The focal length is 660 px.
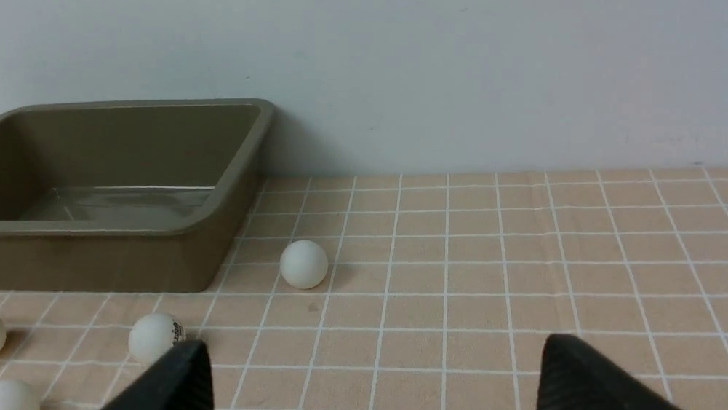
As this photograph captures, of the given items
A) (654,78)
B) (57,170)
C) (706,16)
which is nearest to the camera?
(706,16)

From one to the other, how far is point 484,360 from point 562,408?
1.217 feet

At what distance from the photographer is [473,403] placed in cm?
43.4

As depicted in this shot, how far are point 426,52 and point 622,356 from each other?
31.3 cm

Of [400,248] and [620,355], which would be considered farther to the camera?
[400,248]

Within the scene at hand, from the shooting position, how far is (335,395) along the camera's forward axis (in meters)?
0.45

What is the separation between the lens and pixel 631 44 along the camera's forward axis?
1.908 feet

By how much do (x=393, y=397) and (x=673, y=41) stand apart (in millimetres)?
388

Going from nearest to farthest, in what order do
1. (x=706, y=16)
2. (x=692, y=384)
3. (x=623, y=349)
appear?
(x=692, y=384) → (x=623, y=349) → (x=706, y=16)

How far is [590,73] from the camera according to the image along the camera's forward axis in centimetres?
60.1

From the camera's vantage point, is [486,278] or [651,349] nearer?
[651,349]

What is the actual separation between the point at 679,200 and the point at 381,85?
29.0 cm

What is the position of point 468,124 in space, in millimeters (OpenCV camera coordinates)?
(102, -78, 646)

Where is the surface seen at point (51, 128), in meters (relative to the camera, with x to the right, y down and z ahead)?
(-0.328, -0.080, 0.691)

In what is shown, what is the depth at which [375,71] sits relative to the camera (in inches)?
24.70

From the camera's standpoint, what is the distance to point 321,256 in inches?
21.08

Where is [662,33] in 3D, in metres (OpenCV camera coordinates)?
(0.255, -0.146, 0.573)

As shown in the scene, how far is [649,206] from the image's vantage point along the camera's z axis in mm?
595

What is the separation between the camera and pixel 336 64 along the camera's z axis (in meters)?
0.63

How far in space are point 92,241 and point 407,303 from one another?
251mm

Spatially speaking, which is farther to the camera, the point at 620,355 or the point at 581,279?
the point at 581,279

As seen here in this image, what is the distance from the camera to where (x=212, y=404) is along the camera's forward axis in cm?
11.8

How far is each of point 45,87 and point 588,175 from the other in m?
0.56
